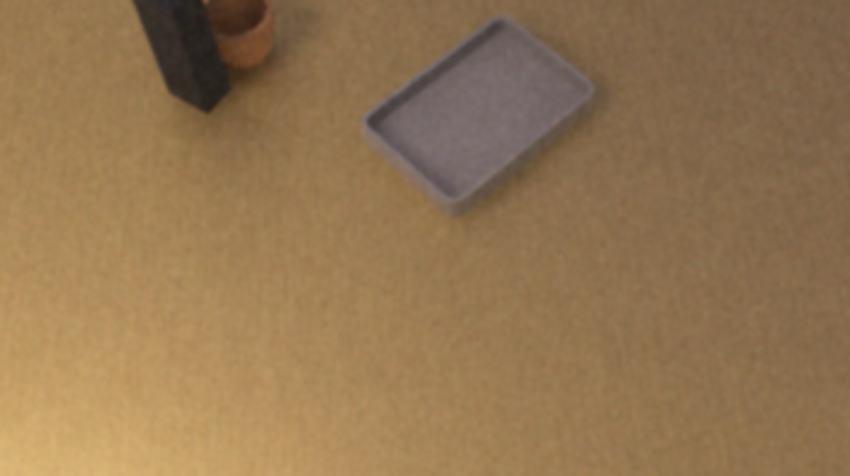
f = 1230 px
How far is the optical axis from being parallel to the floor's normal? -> 31°.
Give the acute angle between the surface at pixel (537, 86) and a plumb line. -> 90°.
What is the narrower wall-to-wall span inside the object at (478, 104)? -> 0.102 m.
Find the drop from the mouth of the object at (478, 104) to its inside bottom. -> 0.017 m.
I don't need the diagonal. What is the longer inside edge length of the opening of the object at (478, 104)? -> 0.148 m.
